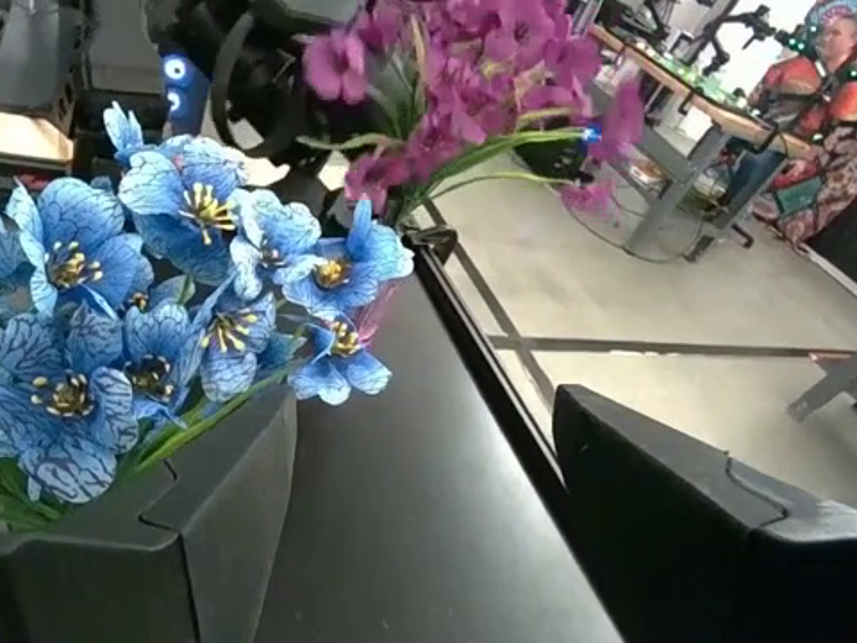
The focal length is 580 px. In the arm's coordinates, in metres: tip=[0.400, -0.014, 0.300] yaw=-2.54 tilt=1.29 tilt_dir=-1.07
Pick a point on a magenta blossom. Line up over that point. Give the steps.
Magenta blossom: pixel (334, 52)
Where the gripper would land: below the picture
Offset right in the picture ≈ -0.036 m
Offset up in the picture ≈ 0.272 m
Picture right, in the arm's axes = (cos(yaw), sin(yaw)) = (cos(-2.54), sin(-2.54)) = (-0.824, -0.566)
Picture up, in the arm's axes = (-sin(yaw), cos(yaw)) = (0.566, -0.824)
Move = offset right × picture right + offset up × picture up = -0.036 × (-0.824, -0.566) + 0.272 × (0.566, -0.824) = (0.184, -0.204) m
Target = tip + move = (0.400, -0.014) + (0.184, -0.204) = (0.584, -0.218) m
Length of the move = √(0.184² + (-0.204)²) = 0.275 m
Already lined up (within 0.02 m)? 0.275 ≥ 0.02, so no
